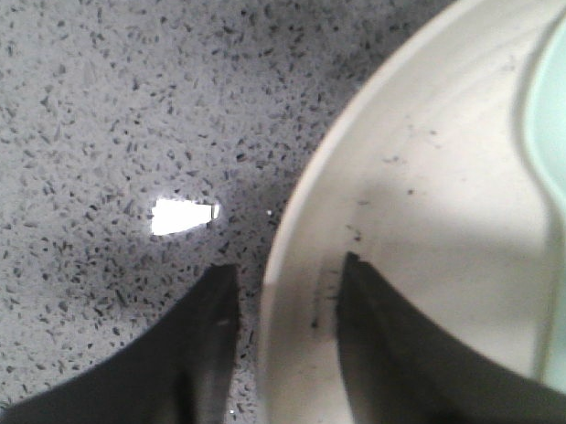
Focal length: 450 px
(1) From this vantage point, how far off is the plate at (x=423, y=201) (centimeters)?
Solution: About 12.5 centimeters.
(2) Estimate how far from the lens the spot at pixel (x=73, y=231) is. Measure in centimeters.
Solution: About 13.3 centimeters.
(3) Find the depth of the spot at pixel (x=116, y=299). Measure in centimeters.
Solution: About 13.6 centimeters.
